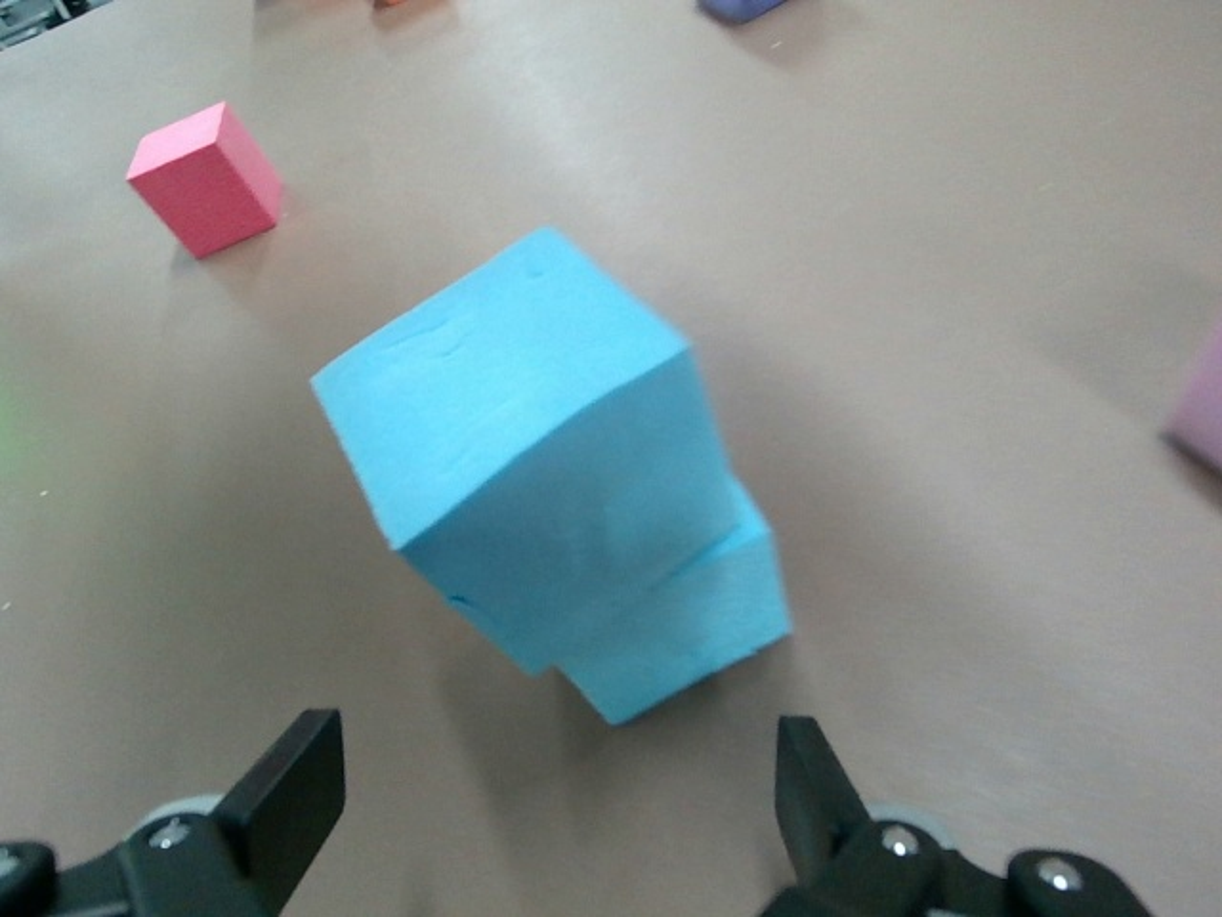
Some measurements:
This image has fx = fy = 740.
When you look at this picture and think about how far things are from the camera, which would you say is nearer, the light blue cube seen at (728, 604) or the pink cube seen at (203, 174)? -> The light blue cube, it seems.
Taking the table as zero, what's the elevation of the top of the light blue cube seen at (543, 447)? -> Its top is 12.1 cm up.
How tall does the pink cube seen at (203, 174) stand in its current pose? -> Its top is 6.0 cm up.
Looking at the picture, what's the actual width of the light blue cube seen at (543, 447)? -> Somewhere near 6.2 cm.
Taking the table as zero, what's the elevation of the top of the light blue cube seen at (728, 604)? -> Its top is 5.9 cm up.
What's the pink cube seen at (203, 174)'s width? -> 7.9 cm, roughly.
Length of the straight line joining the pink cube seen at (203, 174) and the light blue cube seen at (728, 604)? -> Approximately 43.1 cm.
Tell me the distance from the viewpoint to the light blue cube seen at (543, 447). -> I'd estimate 12.9 cm.
